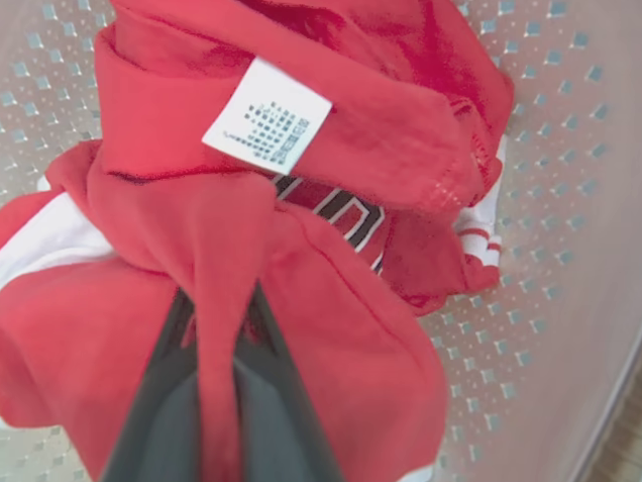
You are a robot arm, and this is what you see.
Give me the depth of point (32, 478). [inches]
Its depth is about 8.0 inches.
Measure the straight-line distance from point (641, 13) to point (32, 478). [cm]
Estimated: 27.9 centimeters.
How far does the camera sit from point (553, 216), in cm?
Around 17.5 centimeters.
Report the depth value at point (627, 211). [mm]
Maybe 148 millimeters.
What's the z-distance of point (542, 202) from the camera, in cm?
18.2 centimeters.
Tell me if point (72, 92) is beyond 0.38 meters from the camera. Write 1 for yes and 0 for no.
0
